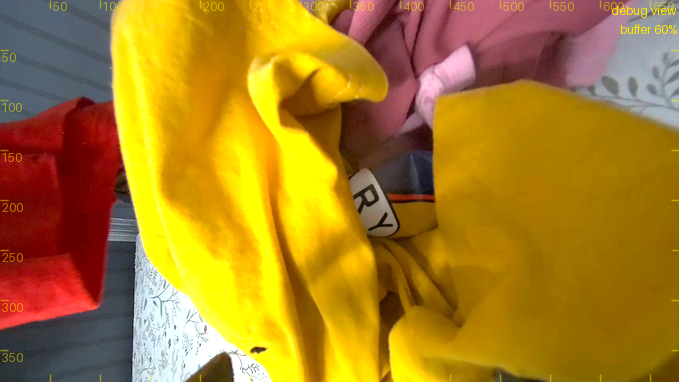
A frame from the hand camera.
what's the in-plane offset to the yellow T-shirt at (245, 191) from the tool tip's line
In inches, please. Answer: left 2.0 inches, then up 1.7 inches
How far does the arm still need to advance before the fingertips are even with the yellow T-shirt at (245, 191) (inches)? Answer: about 1.9 inches
